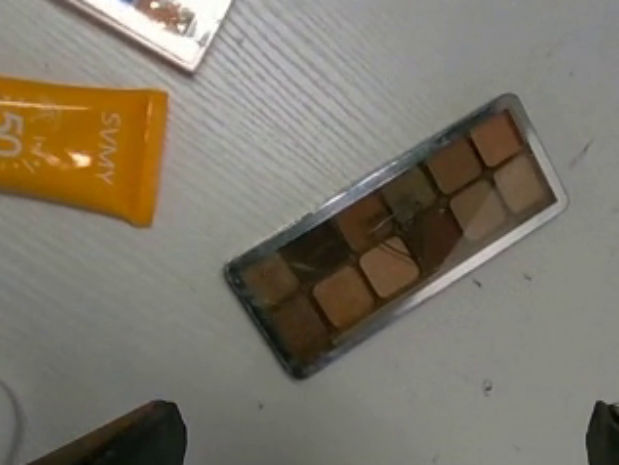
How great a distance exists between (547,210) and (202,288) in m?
0.138

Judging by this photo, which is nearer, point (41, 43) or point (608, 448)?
point (608, 448)

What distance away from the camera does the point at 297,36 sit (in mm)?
291

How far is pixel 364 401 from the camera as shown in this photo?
0.978 ft

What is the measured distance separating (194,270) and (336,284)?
0.052 metres

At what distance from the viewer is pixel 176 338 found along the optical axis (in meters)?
0.287

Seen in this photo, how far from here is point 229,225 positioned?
0.289 meters

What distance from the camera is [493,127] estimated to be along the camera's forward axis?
0.976 feet

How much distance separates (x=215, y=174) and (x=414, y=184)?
74 millimetres

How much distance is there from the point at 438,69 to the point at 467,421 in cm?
14.0

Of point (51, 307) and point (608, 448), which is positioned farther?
point (51, 307)

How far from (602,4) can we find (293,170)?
0.468ft

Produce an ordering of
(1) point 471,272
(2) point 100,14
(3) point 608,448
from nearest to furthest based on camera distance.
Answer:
(3) point 608,448 → (2) point 100,14 → (1) point 471,272

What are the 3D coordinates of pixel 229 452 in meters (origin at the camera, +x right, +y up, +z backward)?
(-0.031, -0.084, -0.291)

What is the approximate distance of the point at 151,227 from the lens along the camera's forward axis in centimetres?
28.5

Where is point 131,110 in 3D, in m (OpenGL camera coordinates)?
(-0.058, 0.040, -0.274)

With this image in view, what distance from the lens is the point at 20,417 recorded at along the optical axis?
0.914 ft

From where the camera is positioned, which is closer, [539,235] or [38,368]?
[38,368]

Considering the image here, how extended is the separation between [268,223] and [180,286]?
3.9 centimetres

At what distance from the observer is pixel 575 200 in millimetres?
309

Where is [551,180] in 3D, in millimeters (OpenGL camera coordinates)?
(95, 21, -297)

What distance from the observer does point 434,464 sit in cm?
30.3

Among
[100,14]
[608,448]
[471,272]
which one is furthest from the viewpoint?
[471,272]
